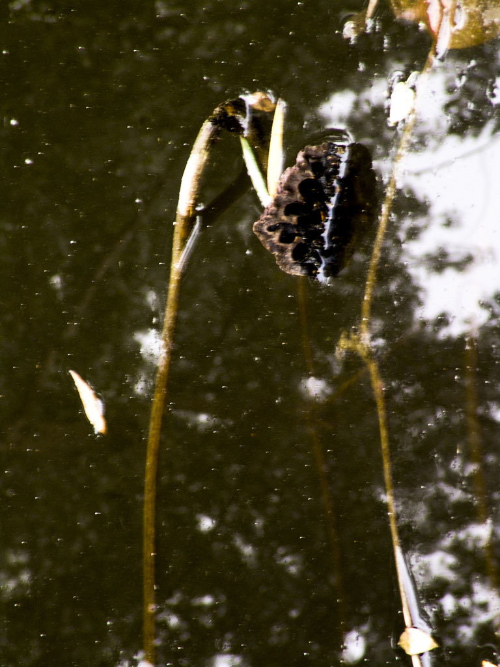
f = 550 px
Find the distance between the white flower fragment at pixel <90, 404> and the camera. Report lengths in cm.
33.6 cm

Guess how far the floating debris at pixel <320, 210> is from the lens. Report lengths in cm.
33.5 cm

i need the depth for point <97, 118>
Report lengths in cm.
33.3 cm

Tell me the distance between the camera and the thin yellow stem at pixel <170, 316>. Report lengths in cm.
33.7 cm

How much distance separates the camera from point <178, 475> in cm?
33.6 cm

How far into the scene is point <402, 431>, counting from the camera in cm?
33.9 cm

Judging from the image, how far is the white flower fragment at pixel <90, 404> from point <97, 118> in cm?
17.4 cm

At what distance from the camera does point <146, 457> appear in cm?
33.6 cm

